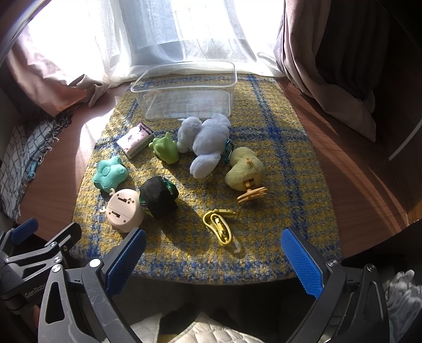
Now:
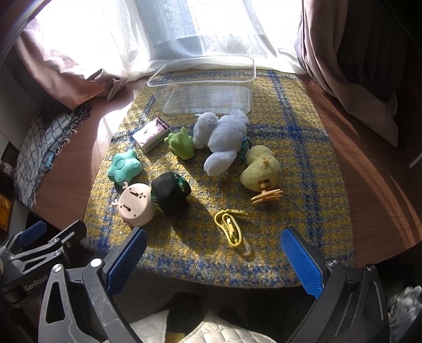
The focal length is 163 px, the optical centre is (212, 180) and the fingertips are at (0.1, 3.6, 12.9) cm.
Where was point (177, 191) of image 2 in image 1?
[166, 194]
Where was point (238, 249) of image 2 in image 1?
[229, 247]
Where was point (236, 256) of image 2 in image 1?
[228, 254]
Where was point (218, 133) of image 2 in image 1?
[202, 136]
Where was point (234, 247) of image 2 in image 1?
[225, 245]
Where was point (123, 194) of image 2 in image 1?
[111, 201]
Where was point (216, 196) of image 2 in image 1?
[202, 198]
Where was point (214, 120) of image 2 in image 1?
[198, 124]
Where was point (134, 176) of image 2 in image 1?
[120, 182]
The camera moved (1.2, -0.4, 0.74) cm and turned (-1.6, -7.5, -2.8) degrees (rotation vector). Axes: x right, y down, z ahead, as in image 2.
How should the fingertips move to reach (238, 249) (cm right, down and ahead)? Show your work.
In image 1: (229, 247)
Lens distortion: small
With the camera's turn undone = (229, 247) rotated by (1.6, 7.5, 2.8) degrees = (247, 244)
Shift in x = 247 - 238 = 9 px, too small to triangulate
Depth: about 21.4 cm
Right of the camera: about 3.8 cm
Down from the camera: about 9.8 cm
Offset = (right, down, depth) - fingertips = (3.8, 9.8, 21.4) - (0.1, 3.6, 12.9) = (3.7, 6.2, 8.5) cm
Between the fingers? no
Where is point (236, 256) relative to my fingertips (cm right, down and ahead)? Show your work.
In image 1: (228, 254)
Lens distortion: too large to triangulate
Depth: about 21.0 cm
Right of the camera: about 3.5 cm
Down from the camera: about 10.8 cm
Offset = (right, down, depth) - fingertips = (3.5, 10.8, 21.0) - (0.1, 3.6, 12.9) = (3.4, 7.2, 8.1) cm
Between the fingers? no
